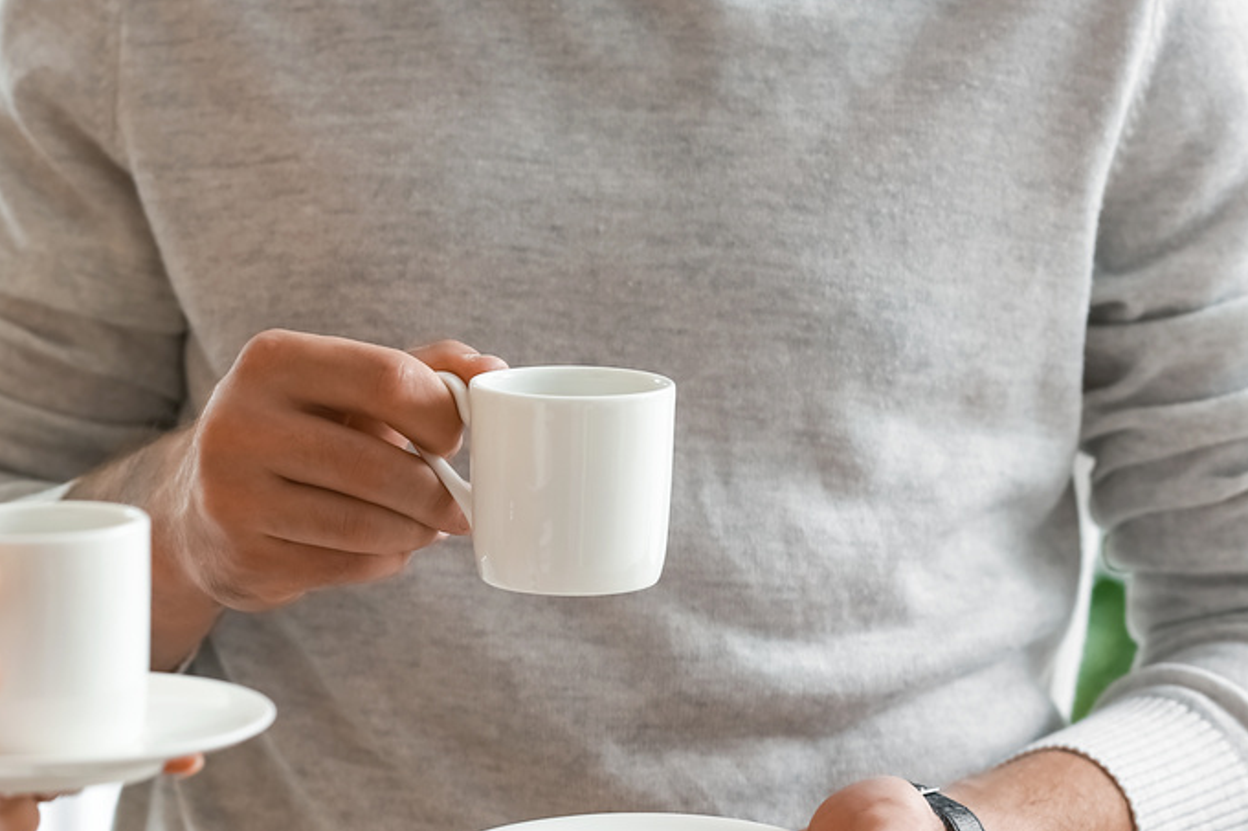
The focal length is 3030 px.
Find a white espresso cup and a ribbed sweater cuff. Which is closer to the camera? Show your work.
White espresso cup: pixel (566, 476), depth ≈ 102.9 cm
Ribbed sweater cuff: pixel (1175, 804), depth ≈ 121.9 cm
Comparison: 102.9 < 121.9
Closer to the camera: white espresso cup
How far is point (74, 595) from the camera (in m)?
0.934
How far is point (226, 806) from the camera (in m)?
1.282
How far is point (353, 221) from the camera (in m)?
1.239
